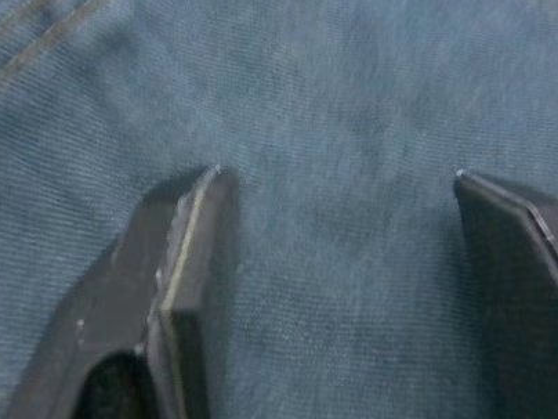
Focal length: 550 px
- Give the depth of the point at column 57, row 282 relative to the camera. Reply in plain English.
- Around 8.3 centimeters.
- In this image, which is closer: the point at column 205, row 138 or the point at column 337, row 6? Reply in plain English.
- The point at column 205, row 138, I think.
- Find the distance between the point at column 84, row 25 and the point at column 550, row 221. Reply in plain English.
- I get 8.8 centimeters.
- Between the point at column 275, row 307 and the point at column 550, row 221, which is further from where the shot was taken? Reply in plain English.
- It would be the point at column 275, row 307.
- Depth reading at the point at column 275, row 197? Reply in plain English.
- Estimated at 10.0 centimeters.
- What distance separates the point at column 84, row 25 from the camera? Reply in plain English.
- 10.3 centimeters, roughly.
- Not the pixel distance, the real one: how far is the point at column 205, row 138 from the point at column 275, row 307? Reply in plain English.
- Just about 3.3 centimeters.
